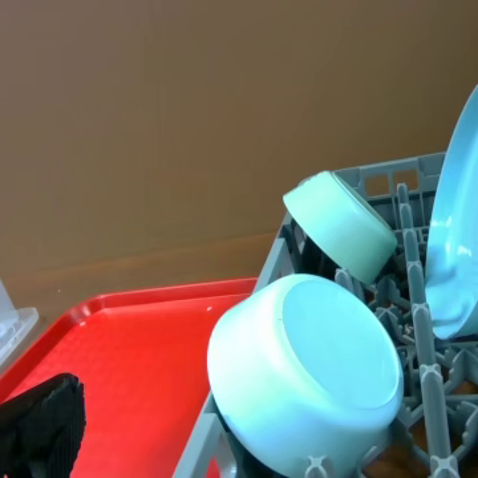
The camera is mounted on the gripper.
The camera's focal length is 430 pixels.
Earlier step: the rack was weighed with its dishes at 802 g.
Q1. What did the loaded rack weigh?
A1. It weighed 802 g in the earlier step.

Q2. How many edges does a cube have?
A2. Twelve edges

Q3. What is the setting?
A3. It looks like a tabletop by a plain brown wall, with a grey rack and a red tray on it.

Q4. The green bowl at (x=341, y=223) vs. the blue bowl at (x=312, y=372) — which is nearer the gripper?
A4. The blue bowl.

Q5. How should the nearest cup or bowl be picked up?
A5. Grip it gently by its sides and lift it clear of the rack's prongs before moving it.

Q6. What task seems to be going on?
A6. Dishes seem to be getting loaded into or unloaded from a dish rack.

